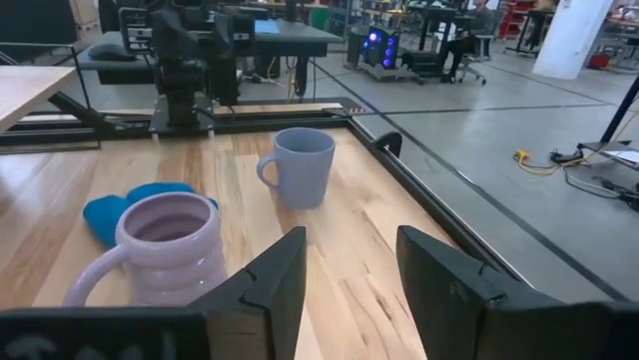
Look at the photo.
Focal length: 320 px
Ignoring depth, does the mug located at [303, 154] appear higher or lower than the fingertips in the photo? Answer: higher
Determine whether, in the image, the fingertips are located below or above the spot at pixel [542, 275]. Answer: above
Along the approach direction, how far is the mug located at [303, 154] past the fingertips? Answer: approx. 31.8 centimetres
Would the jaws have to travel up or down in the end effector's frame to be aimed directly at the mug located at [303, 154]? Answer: down
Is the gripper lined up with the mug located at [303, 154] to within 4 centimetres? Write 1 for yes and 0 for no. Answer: 0
